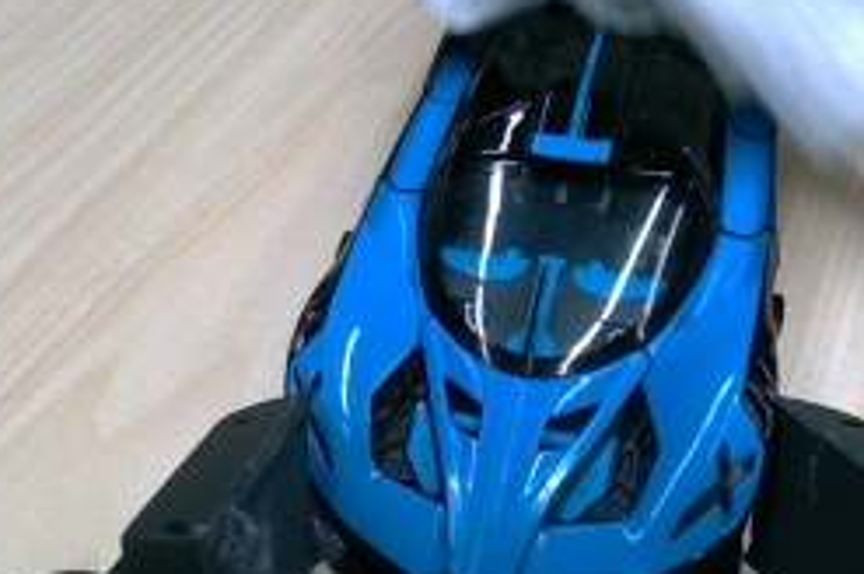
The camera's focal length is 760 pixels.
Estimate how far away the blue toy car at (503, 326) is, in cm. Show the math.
Real size ≈ 5.7 cm
Endpoints: (323, 286), (774, 387)
Size in pixels = √((774 - 323)² + (387 - 286)²) = 462 px
Depth = focal length × real size / size in pixels = 760 × 5.7 / 462 = 9.4 cm
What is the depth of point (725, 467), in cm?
8.6
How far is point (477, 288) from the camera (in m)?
0.095
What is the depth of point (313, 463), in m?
0.092
